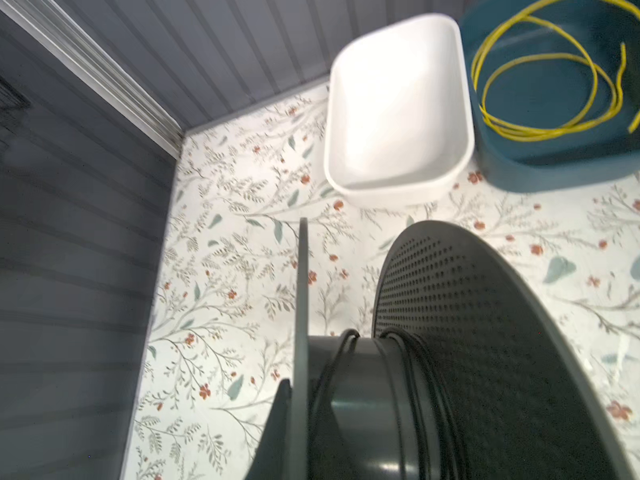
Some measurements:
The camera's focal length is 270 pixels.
Relative to the camera, the spot at column 343, row 69 sits at a depth of 40.8 centimetres.
Looking through the camera, the spot at column 534, row 134 is about 33.1 centimetres away.
In this image, the depth of the spot at column 432, row 37 is roughly 37.6 centimetres.
